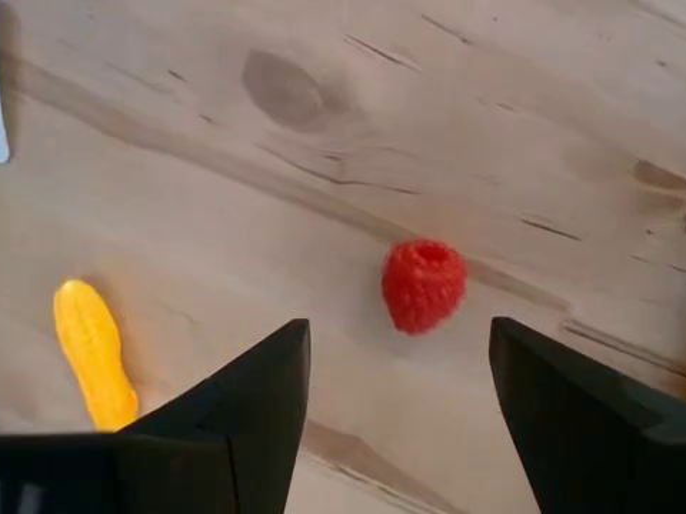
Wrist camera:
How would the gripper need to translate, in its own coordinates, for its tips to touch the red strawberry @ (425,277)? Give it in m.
0.01 m right / 0.01 m up / 0.02 m forward.
